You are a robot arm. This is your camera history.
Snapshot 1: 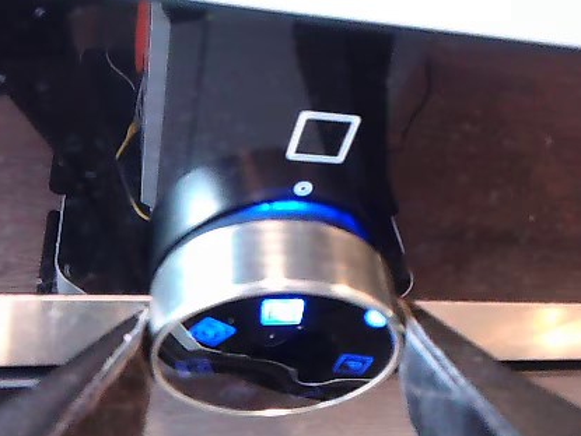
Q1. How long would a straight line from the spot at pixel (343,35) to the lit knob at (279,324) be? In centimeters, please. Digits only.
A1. 5.4

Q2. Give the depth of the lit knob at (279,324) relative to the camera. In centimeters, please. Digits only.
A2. 11.7

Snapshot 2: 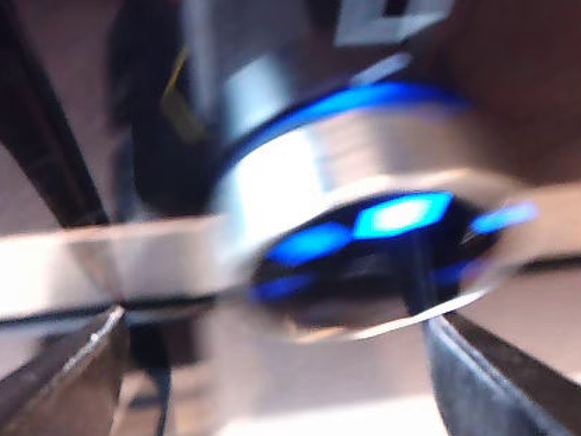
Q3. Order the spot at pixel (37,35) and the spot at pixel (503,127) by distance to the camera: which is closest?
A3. spot at pixel (37,35)

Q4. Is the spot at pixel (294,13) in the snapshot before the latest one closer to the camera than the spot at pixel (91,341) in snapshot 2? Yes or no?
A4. yes

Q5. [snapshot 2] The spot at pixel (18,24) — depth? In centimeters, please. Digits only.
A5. 7.7

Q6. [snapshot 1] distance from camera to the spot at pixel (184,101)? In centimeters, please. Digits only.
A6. 9.8

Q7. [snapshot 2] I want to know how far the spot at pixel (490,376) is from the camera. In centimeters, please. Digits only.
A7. 10.2

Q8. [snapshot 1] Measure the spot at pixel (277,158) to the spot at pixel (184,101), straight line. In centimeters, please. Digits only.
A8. 2.1

